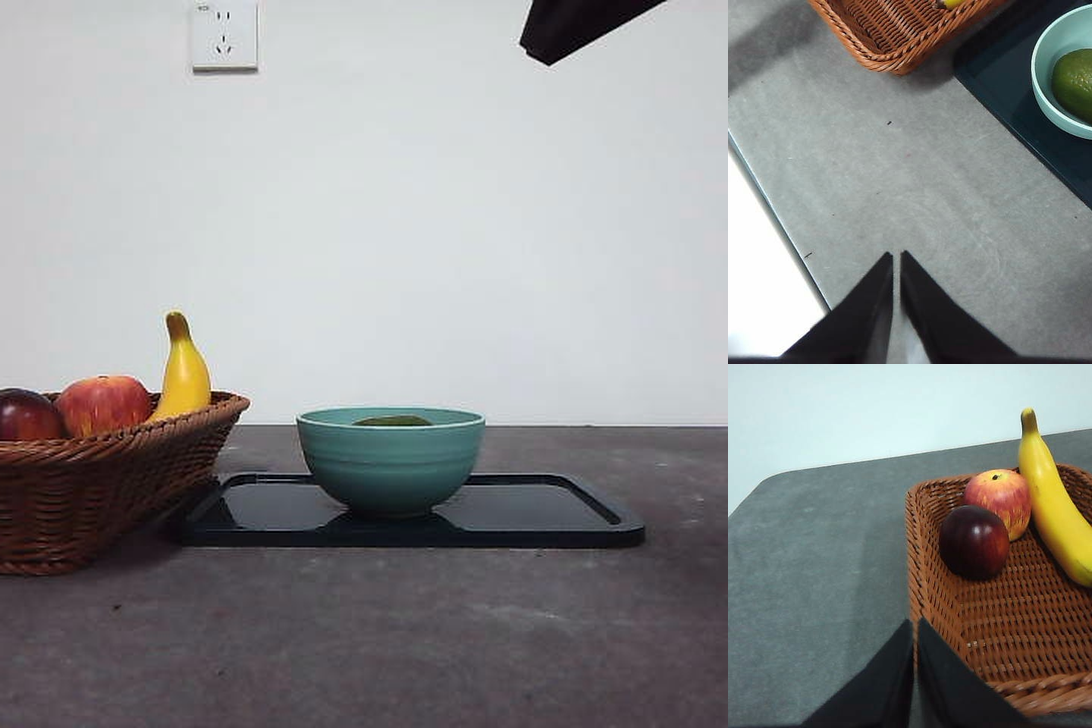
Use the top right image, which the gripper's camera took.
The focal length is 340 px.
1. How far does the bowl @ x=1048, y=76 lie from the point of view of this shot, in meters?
The bowl @ x=1048, y=76 sits about 0.32 m away.
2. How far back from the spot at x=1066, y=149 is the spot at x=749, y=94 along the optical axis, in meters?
Roughly 0.08 m farther from the camera.
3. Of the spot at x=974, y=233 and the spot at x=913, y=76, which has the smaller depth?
The spot at x=974, y=233, I think.
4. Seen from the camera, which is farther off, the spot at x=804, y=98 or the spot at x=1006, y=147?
My answer is the spot at x=804, y=98.
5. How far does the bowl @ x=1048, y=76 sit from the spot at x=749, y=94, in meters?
Somewhere around 0.33 m.
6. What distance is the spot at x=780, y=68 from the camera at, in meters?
0.41 m, roughly.
